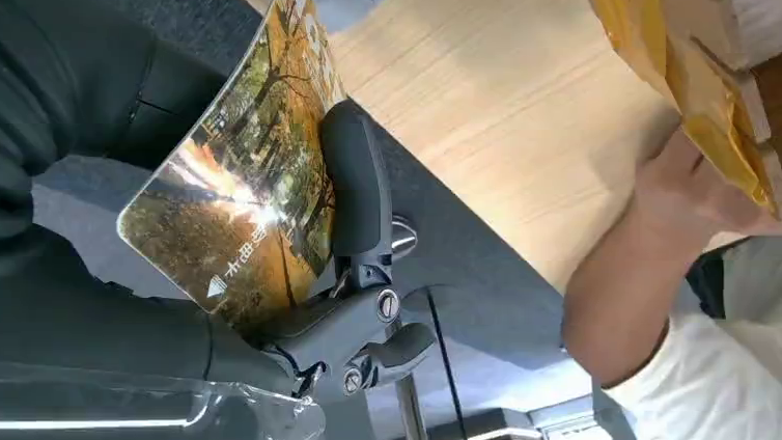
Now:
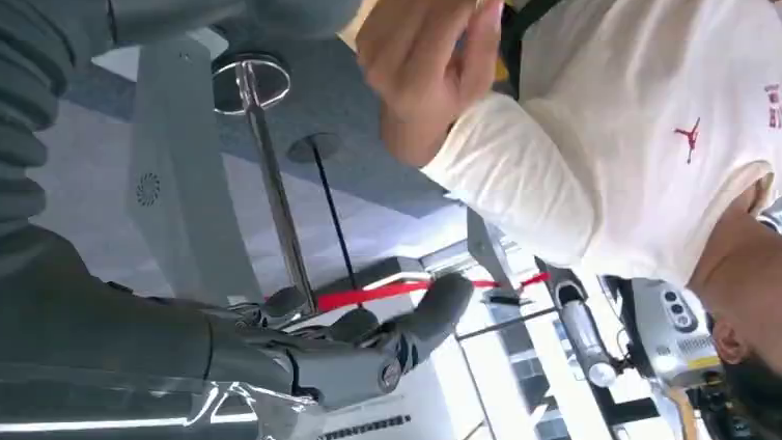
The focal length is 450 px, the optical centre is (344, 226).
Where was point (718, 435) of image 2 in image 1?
out of view
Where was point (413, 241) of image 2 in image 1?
[520, 393]
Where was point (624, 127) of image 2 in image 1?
out of view
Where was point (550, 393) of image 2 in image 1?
out of view
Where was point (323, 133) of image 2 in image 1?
[440, 284]
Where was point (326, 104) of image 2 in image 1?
[447, 258]
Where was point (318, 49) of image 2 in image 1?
[447, 210]
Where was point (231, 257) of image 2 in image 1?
[358, 433]
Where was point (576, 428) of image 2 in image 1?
out of view
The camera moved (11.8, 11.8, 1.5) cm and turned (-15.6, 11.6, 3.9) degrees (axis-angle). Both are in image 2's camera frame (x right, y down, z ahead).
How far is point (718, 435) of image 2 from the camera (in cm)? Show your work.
Same point in image 1: out of view, so can't triangulate
Estimated depth ≈ 141.5 cm
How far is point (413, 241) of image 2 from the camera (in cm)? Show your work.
Same point in image 1: (520, 393)
Lens distortion: small
With the camera's turn undone = (520, 393) rotated by (15.6, -11.6, -3.9) degrees = (420, 250)
Parallax in y = 250 - 241 = 9 px, too small to triangulate
Estimated depth ≈ 502.3 cm
